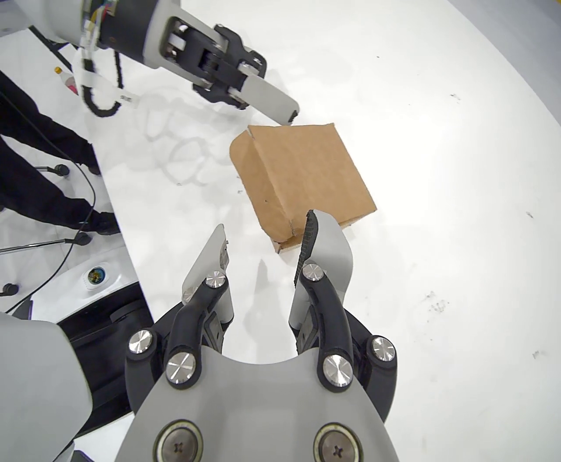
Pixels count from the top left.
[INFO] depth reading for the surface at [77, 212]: 25.8 inches
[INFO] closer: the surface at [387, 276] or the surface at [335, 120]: the surface at [387, 276]
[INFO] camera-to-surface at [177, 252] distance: 9.6 inches
